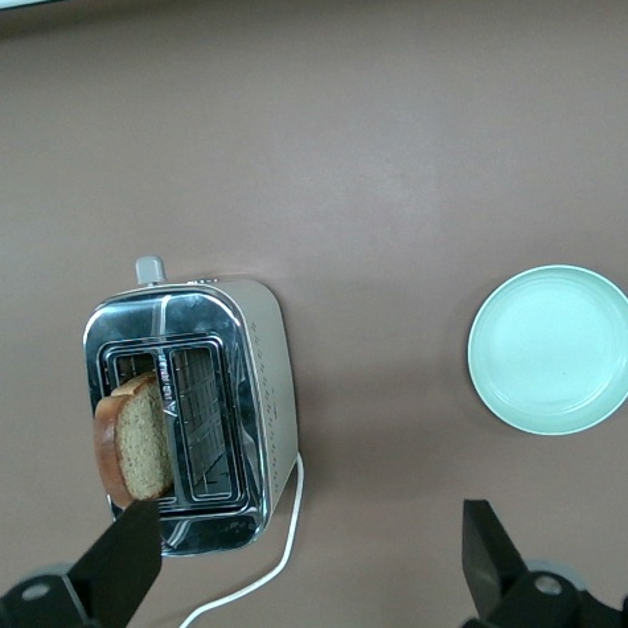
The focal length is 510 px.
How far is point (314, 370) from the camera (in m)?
0.629
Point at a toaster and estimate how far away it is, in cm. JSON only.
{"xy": [212, 340], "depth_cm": 44.4}
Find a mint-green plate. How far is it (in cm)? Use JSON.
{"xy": [555, 337], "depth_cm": 60.0}
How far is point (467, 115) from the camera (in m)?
0.584
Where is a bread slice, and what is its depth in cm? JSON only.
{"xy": [128, 426], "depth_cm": 42.9}
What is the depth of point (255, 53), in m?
0.591
